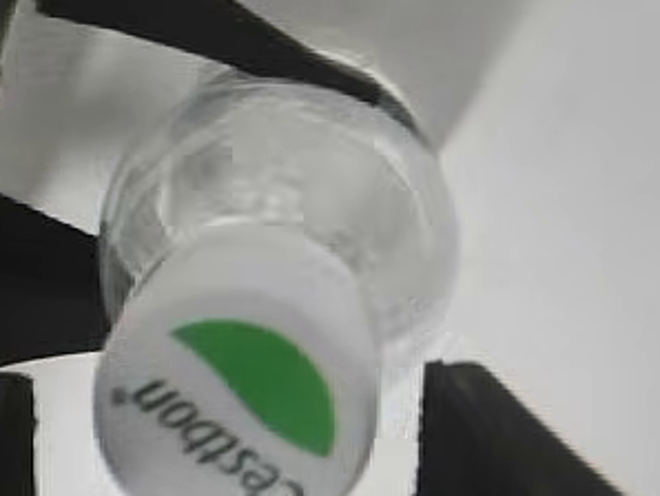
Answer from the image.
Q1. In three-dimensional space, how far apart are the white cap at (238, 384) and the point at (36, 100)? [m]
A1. 0.193m

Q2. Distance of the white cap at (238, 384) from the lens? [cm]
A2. 10.8cm

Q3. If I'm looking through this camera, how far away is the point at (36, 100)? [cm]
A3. 28.0cm

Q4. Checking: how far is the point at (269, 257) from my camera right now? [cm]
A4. 11.3cm

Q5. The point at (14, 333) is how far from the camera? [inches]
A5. 7.8in

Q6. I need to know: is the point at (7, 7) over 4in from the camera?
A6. Yes

